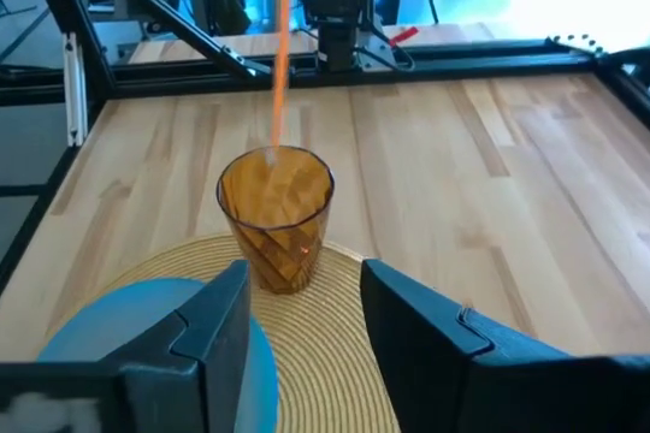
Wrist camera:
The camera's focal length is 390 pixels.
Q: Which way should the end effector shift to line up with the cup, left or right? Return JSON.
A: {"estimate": "left"}
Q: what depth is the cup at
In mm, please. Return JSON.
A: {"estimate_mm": 340}
